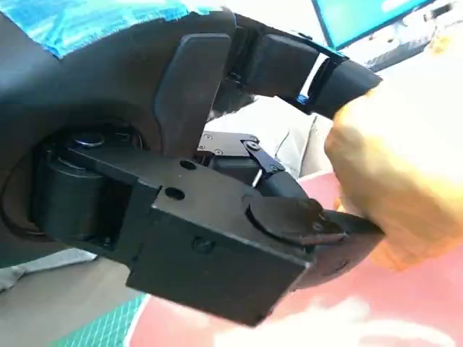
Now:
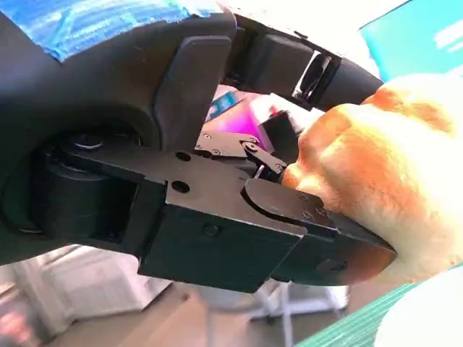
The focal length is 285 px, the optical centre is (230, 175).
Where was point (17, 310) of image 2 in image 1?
out of view
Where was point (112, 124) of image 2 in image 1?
on the gripper
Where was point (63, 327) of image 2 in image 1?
[10, 282]
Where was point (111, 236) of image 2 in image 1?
on the gripper
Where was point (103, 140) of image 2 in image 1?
on the gripper
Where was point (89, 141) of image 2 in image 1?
on the gripper
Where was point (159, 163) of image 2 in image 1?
on the gripper
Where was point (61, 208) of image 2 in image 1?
on the gripper
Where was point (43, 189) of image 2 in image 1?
on the gripper
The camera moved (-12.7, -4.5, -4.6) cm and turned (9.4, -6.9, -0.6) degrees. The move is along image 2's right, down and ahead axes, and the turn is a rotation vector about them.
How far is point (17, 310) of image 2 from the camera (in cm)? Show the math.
Match in image 1: out of view, so can't triangulate
Depth ≈ 241.7 cm
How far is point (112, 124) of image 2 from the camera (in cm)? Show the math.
Match in image 1: it moves with the camera, so can't triangulate
Depth ≈ 6.3 cm
